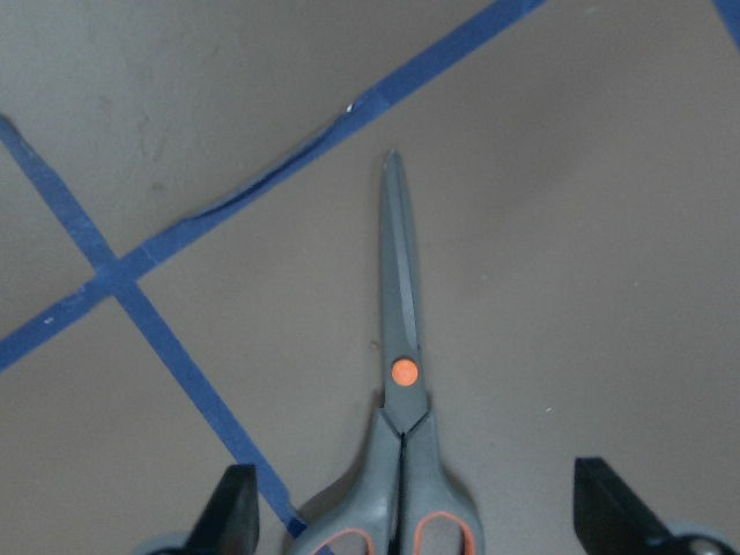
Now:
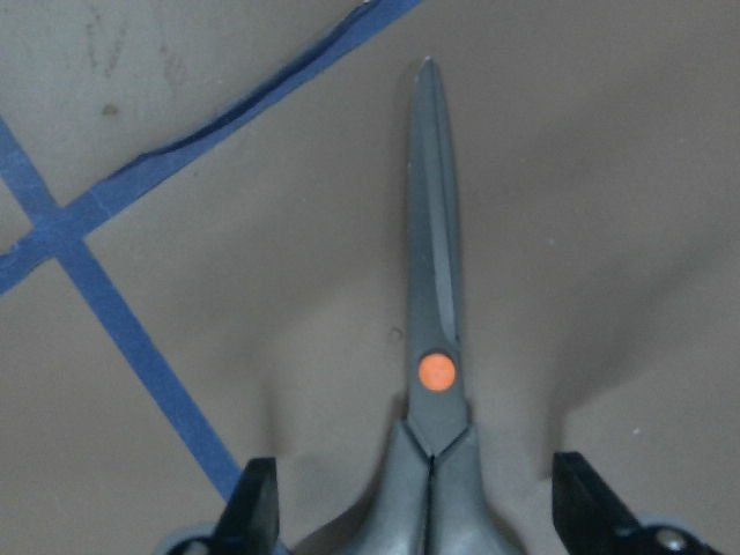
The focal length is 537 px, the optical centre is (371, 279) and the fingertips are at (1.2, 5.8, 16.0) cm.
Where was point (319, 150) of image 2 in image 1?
[314, 215]
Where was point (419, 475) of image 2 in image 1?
[393, 447]
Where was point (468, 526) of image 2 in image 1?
[430, 482]
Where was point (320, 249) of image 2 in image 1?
[315, 286]
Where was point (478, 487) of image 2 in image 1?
[436, 454]
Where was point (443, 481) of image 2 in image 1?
[411, 450]
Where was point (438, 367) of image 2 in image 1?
[405, 368]
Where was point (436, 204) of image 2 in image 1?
[401, 252]
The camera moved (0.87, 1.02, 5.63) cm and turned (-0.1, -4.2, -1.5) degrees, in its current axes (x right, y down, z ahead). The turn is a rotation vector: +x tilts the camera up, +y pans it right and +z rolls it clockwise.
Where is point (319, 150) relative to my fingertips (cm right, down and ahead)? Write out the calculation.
Same point in image 1: (314, 215)
Lens distortion: small
With the camera's turn undone = (314, 215) rotated by (0.1, 4.2, 1.5) degrees = (355, 213)
Parallax in y = 213 − 150 = 63 px
Pixels from centre = 213 − 279 = -66 px
Depth = (focal length × move down − pixels from centre × move ahead) / parallax = (537 × 1.02 − (-66) × 5.63) / 63 = (547.74 − (-371.58)) / 63 = 919.32 / 63 = 14.6 cm
Right of the camera = (x − centre x) × depth / focal length = (319 − 371) × 14.6 / 537 = -1.4 cm
Down from the camera = (y − centre y) × depth / focal length = (150 − 279) × 14.6 / 537 = -3.5 cm
From the fingertips = (right, down, depth) − fingertips = (-1.4, -3.5, 14.6) − (1.2, 5.8, 16.0) = (-2.6, -9.3, -1.4) cm
Between the fingers? no
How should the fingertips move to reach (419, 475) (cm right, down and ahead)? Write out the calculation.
Same point in image 1: (393, 447)
Lens distortion: small
With the camera's turn undone = (393, 447) rotated by (0.1, 4.2, 1.5) degrees = (428, 448)
Parallax in y = 448 − 475 = -27 px
Pixels from centre = 448 − 279 = 169 px
Depth = (focal length × move down − pixels from centre × move ahead) / parallax = (537 × 1.02 − 169 × 5.63) / (-27) = (547.74 − 951.47) / (-27) = -403.73 / (-27) = 15.0 cm
Right of the camera = (x − centre x) × depth / focal length = (419 − 371) × 15.0 / 537 = 1.3 cm
Down from the camera = (y − centre y) × depth / focal length = (475 − 279) × 15.0 / 537 = 5.5 cm
From the fingertips = (right, down, depth) − fingertips = (1.3, 5.5, 15.0) − (1.2, 5.8, 16.0) = (0.1, -0.3, -1.0) cm
Between the fingers? yes
